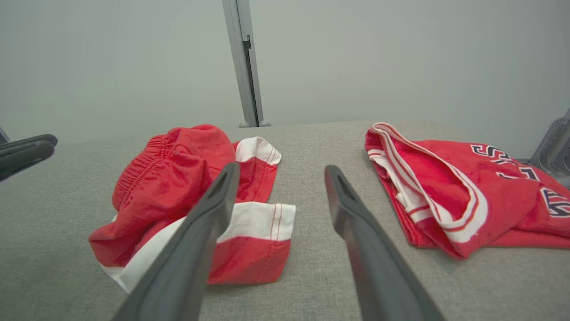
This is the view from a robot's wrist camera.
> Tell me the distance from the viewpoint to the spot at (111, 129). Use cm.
Estimated at 75.8 cm.
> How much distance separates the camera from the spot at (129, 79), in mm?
658 mm or so.
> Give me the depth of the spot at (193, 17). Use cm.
About 56.1 cm.
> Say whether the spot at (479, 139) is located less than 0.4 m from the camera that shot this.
no
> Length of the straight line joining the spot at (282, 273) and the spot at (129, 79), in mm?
It comes to 752 mm.
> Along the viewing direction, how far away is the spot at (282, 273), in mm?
Depth: 184 mm.
